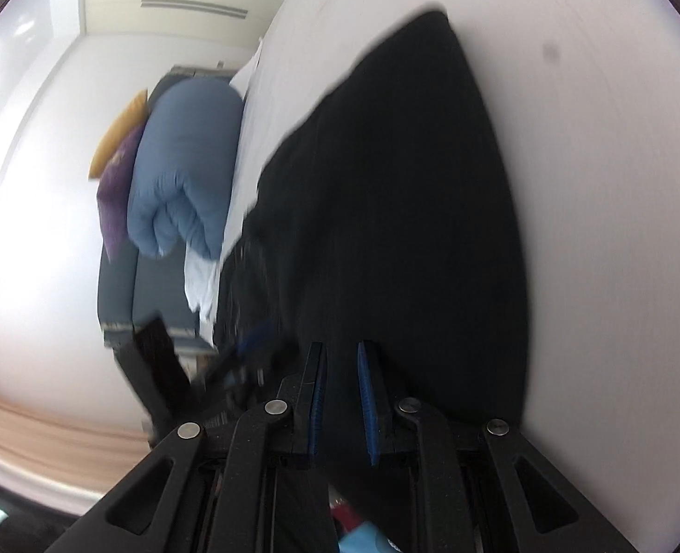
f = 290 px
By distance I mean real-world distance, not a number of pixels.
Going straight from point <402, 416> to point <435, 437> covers 1.3cm.
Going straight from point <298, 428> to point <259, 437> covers 1.3cm.
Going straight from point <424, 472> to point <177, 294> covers 190.0cm.
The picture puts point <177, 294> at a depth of 162.6cm.
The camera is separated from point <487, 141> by 10.2cm.
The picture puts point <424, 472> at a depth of 5.4cm.
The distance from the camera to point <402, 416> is 7.6cm.
